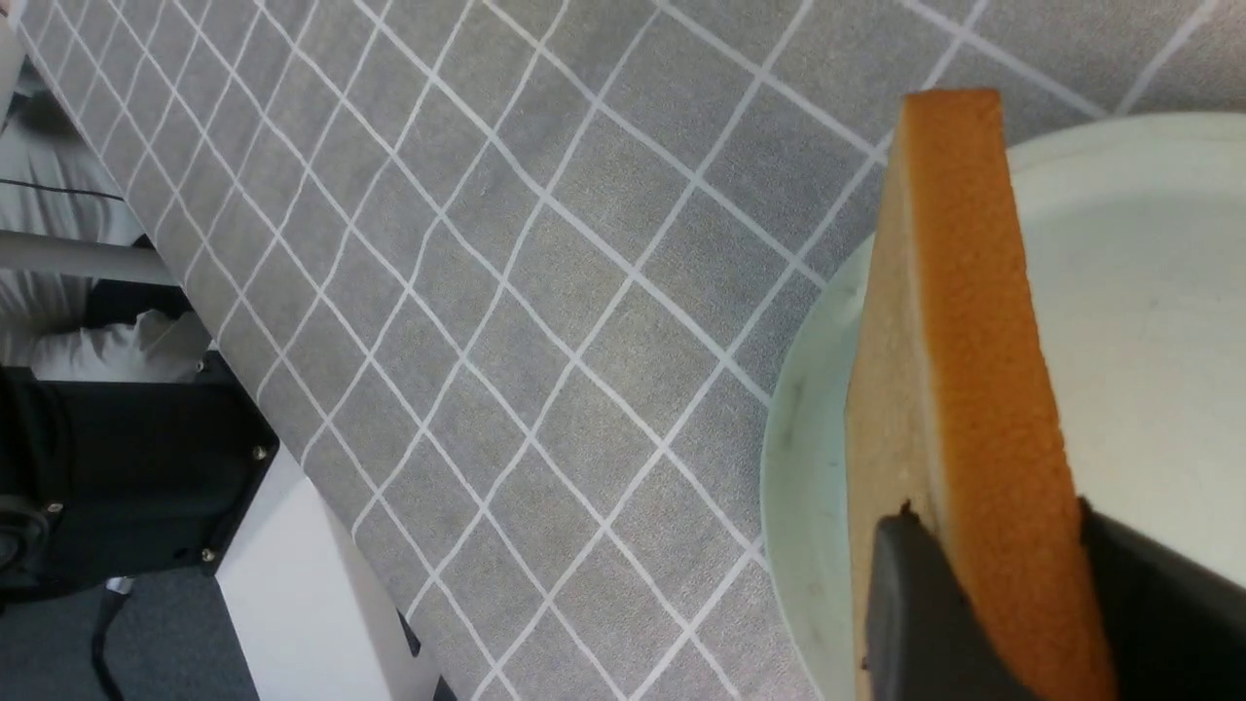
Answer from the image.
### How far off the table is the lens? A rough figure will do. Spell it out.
twenty-five centimetres

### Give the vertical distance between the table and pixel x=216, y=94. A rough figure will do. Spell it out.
zero centimetres

